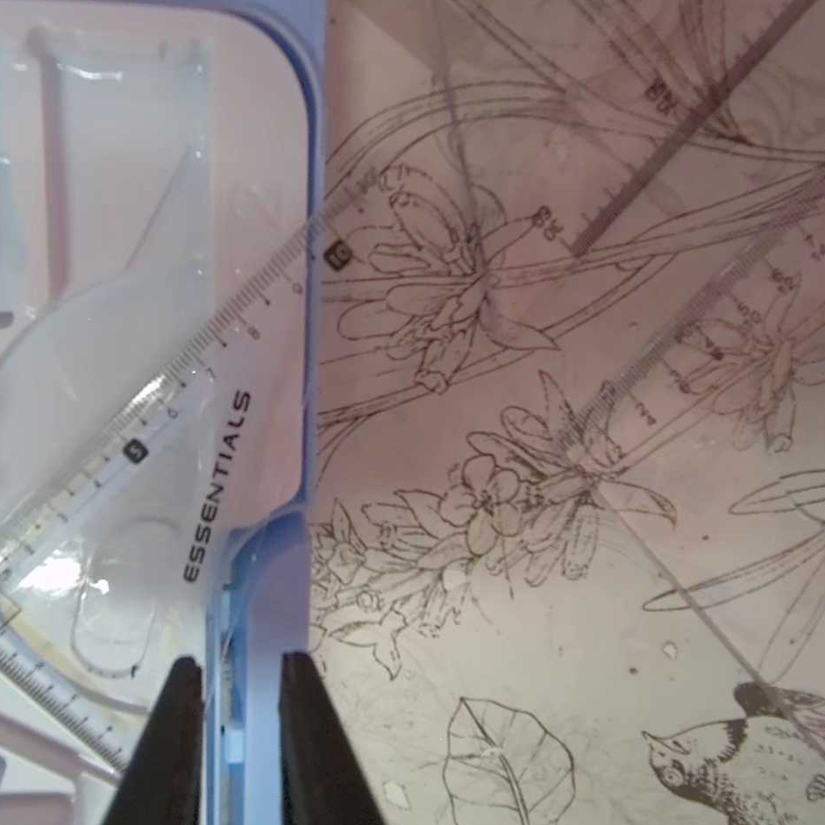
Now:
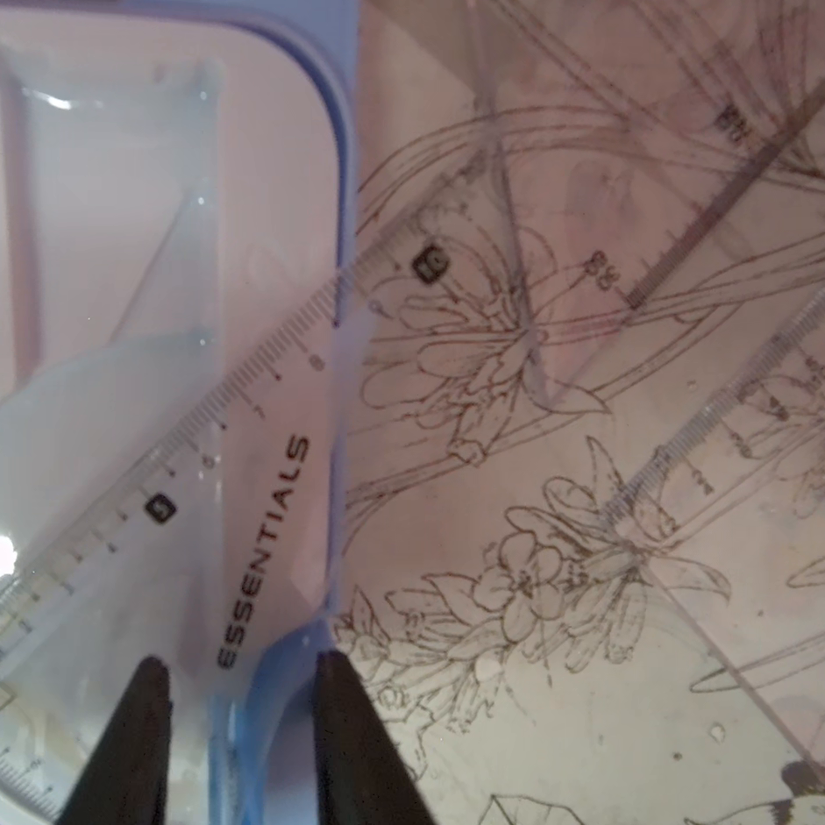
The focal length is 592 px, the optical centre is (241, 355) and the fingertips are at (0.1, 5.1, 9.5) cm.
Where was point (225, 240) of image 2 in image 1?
[216, 188]
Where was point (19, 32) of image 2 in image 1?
[56, 17]
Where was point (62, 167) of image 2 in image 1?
[88, 127]
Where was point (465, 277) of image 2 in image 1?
[426, 228]
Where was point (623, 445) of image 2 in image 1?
[572, 379]
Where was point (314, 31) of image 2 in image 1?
[288, 16]
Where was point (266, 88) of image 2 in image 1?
[248, 62]
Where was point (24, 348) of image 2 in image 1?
[56, 274]
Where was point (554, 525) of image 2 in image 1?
[511, 450]
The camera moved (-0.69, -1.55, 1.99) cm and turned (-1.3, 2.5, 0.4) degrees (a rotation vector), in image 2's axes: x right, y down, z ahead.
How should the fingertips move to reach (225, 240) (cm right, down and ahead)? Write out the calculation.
Match in image 1: (216, 188)
Lens distortion: small, but non-square pixels can throw off triangulation
Depth ≈ 9.6 cm
Right of the camera ≈ -0.2 cm
Down from the camera ≈ -1.7 cm
Offset = (right, down, depth) - fingertips = (-0.2, -1.7, 9.6) - (0.1, 5.1, 9.5) = (-0.3, -6.8, 0.1) cm
Would closing now pinch that exact spot? no
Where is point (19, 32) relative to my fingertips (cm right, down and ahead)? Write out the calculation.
Match in image 1: (56, 17)
Lens distortion: small, but non-square pixels can throw off triangulation
Depth ≈ 8.5 cm
Right of the camera ≈ -3.2 cm
Down from the camera ≈ -4.3 cm
Offset = (right, down, depth) - fingertips = (-3.2, -4.3, 8.5) - (0.1, 5.1, 9.5) = (-3.3, -9.4, -1.0) cm
Would closing now pinch that exact spot? no
